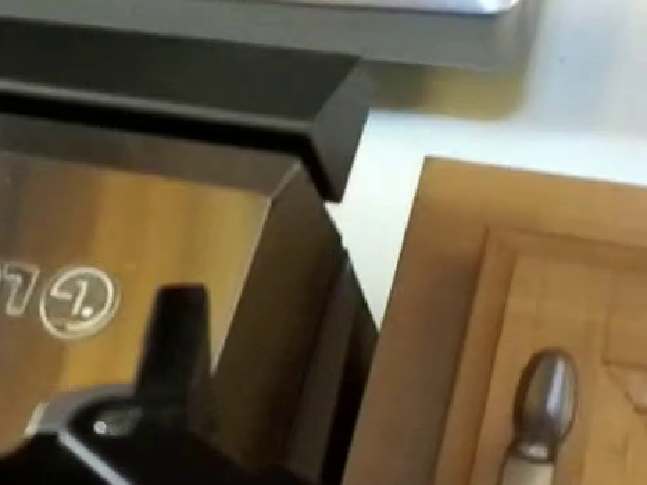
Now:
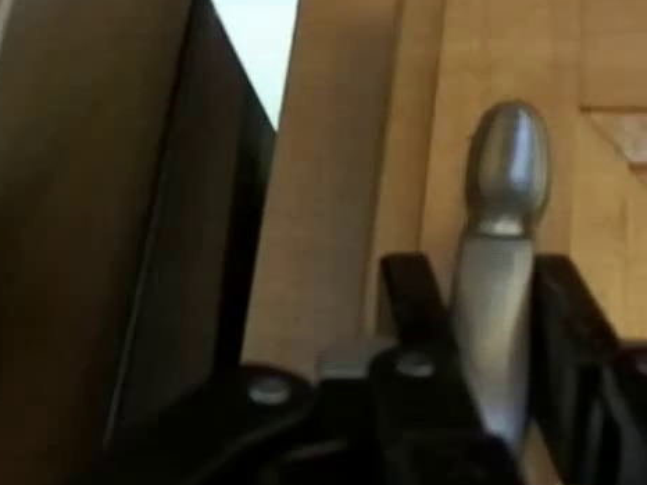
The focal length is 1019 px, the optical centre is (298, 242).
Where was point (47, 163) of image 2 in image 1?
[244, 387]
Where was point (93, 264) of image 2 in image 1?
[258, 447]
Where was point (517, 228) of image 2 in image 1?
[545, 452]
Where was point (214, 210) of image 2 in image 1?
[330, 399]
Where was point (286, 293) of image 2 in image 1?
[374, 463]
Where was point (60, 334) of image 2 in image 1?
out of view
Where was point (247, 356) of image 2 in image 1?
out of view
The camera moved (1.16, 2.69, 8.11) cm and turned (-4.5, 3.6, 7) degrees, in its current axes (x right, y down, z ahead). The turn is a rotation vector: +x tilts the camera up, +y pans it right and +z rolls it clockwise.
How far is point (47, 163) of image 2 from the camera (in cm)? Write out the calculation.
In image 1: (244, 387)
Lens distortion: small
With the camera's turn undone = (244, 387) rotated by (4.5, -3.6, -7) degrees = (194, 316)
Disparity in y = 316 - 163 = 153 px
Pixels from centre = 316 - 242 = 74 px
Depth = (focal length * move down - pixels from centre * move ahead) / disparity = (1019 * 2.69 - 74 * 8.11) / 153 = (2741.11 - 600.14) / 153 = 2140.97 / 153 = 14.0 cm
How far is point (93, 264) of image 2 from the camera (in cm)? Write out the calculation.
In image 1: (258, 447)
Lens distortion: small
With the camera's turn undone = (258, 447) rotated by (4.5, -3.6, -7) degrees = (215, 373)
Disparity in x = 215 - 93 = 122 px
Pixels from centre = 215 - 298 = -83 px
Depth = (focal length * move right - pixels from centre * move ahead) / disparity = (1019 * 1.16 - (-83) * 8.11) / 122 = (1182.04 - (-673.13)) / 122 = 1855.17 / 122 = 15.2 cm
